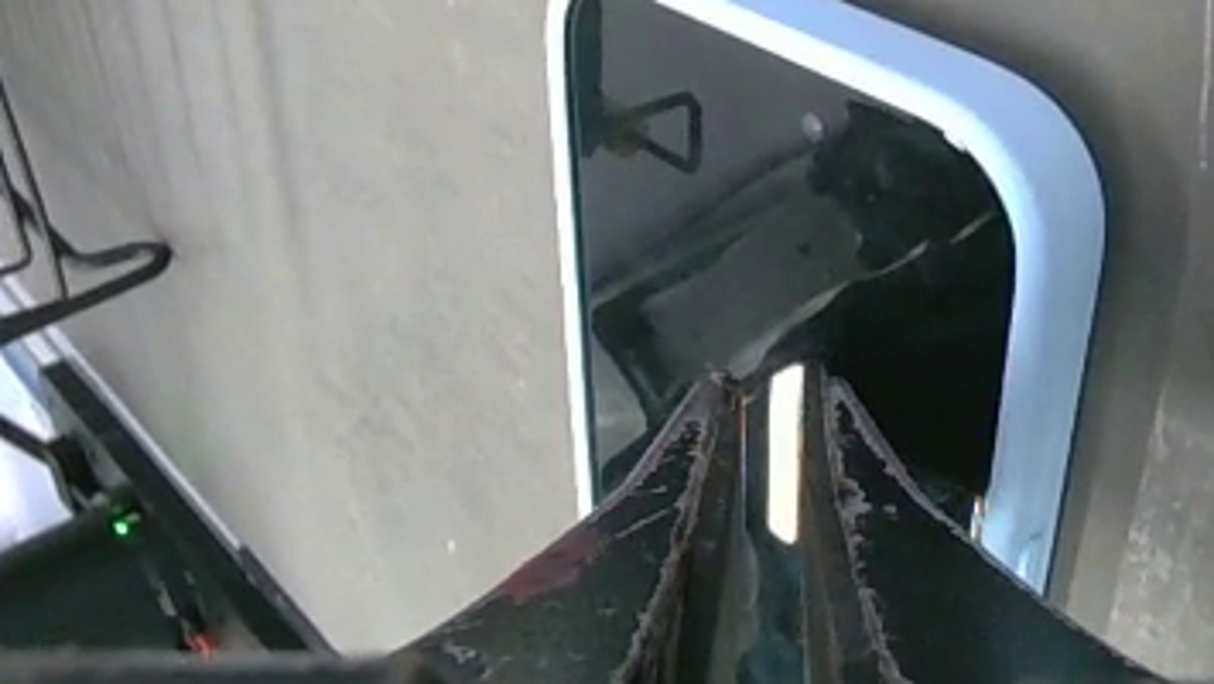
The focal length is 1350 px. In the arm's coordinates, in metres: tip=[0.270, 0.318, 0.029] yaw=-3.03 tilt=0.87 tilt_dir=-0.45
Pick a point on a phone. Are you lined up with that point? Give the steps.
Phone: pixel (798, 179)
Going straight down, the gripper lands at: (883, 347)
Gap right in the picture: about -0.001 m
Gap up in the picture: about 0.025 m
Picture right, in the arm's axes = (cos(yaw), sin(yaw)) = (cos(-3.03), sin(-3.03)) = (-0.994, -0.111)
Picture up, in the arm's axes = (-sin(yaw), cos(yaw)) = (0.111, -0.994)
Move = gap right * picture right + gap up * picture up = -0.001 * (-0.994, -0.111) + 0.025 * (0.111, -0.994) = (0.004, -0.025) m
Goal = tip + move = (0.270, 0.318) + (0.004, -0.025) = (0.274, 0.293) m
Distance to move = sqrt(0.004^2 + (-0.025)^2) = 0.025 m
Lined up (within 0.02 m)? 0.025 >= 0.02, so no
